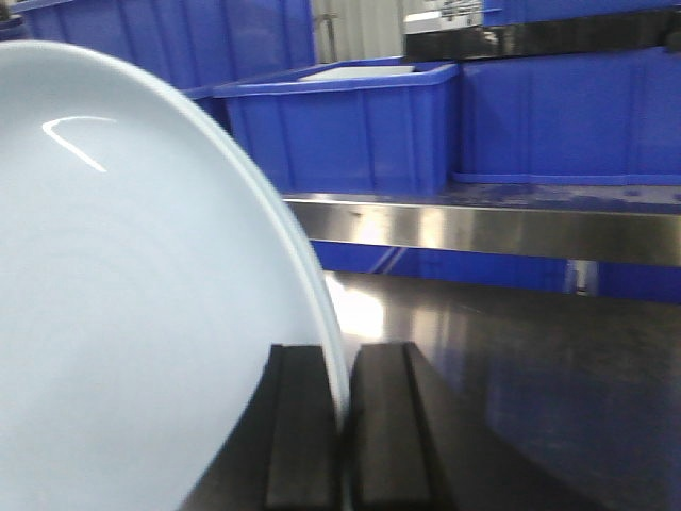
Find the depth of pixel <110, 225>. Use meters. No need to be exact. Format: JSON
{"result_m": 0.13}
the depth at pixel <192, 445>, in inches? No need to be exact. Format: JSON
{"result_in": 5}
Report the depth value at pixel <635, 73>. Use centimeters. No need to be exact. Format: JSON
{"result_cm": 65}
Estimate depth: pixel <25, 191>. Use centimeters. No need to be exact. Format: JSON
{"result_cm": 14}
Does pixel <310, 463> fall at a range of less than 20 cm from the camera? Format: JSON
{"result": true}
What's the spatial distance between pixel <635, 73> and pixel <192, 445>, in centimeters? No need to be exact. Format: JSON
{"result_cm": 70}
